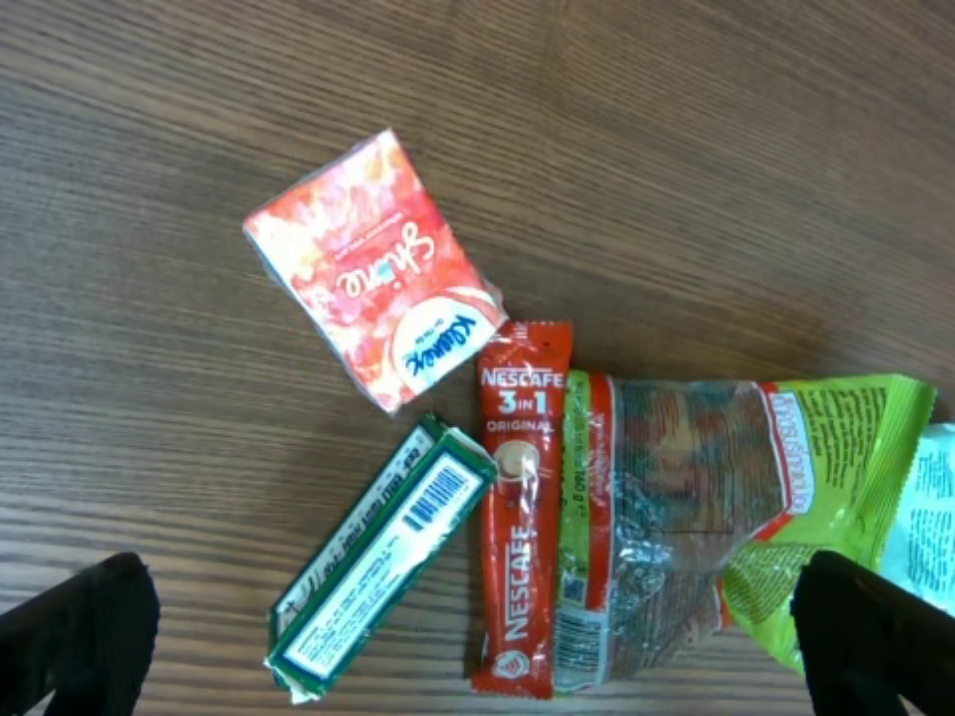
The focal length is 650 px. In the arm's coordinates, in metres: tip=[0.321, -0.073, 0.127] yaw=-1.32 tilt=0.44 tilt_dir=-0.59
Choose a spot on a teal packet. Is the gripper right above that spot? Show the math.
Teal packet: pixel (434, 478)
Spot straight below the gripper: (342, 390)
Gap right in the image ≈ 0.025 m
Gap up in the image ≈ -0.023 m
Image right, in the arm's axes = (cos(yaw), sin(yaw)) = (cos(-1.32), sin(-1.32)) = (0.248, -0.969)
Image up, in the arm's axes = (-sin(yaw), cos(yaw)) = (0.969, 0.248)
Move = gap right × image right + gap up × image up = 0.025 × (0.248, -0.969) + (-0.023) × (0.969, 0.248) = (-0.016, -0.030) m
Goal = tip + move = (0.321, -0.073) + (-0.016, -0.030) = (0.305, -0.103) m
Length of the move = √((-0.016)² + (-0.030)²) = 0.034 m
Lined up (within 0.02 m)? 0.034 ≥ 0.02, so no
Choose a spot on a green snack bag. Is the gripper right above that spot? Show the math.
Green snack bag: pixel (850, 420)
Spot straight below the gripper: (342, 390)
Gap right in the image ≈ 0.196 m
Gap up in the image ≈ -0.015 m
Image right, in the arm's axes = (cos(yaw), sin(yaw)) = (cos(-1.32), sin(-1.32)) = (0.248, -0.969)
Image up, in the arm's axes = (-sin(yaw), cos(yaw)) = (0.969, 0.248)
Move = gap right × image right + gap up × image up = 0.196 × (0.248, -0.969) + (-0.015) × (0.969, 0.248) = (0.034, -0.194) m
Goal = tip + move = (0.321, -0.073) + (0.034, -0.194) = (0.355, -0.267) m
Length of the move = √(0.034² + (-0.194)²) = 0.197 m
Lined up (within 0.02 m)? 0.197 ≥ 0.02, so no
